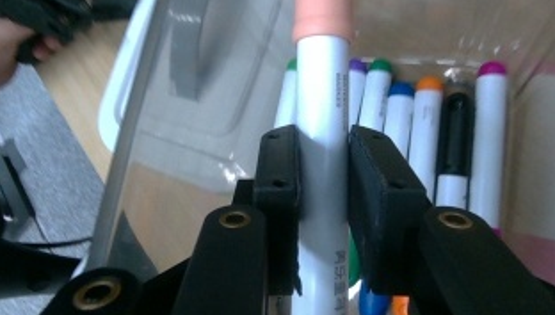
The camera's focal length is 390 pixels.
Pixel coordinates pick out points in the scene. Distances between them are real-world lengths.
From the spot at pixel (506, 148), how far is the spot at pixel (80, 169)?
About 125.9 centimetres

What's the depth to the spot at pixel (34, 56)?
About 37.5 centimetres

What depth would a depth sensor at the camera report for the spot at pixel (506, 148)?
About 21.2 centimetres

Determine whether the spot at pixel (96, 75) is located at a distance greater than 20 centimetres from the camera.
Yes

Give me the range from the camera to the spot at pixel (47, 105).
About 134.9 centimetres

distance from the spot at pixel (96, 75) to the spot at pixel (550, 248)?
About 36.7 centimetres

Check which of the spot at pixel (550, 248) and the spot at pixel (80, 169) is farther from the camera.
The spot at pixel (80, 169)

